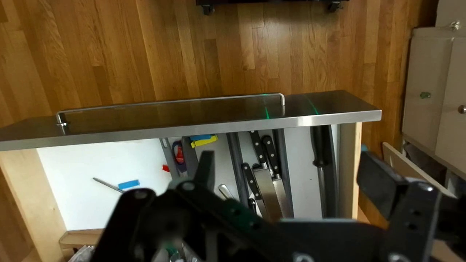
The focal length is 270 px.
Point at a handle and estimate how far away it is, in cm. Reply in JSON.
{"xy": [245, 166], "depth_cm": 64.4}
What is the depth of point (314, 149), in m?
0.634
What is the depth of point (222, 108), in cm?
53.9
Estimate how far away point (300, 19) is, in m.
1.196
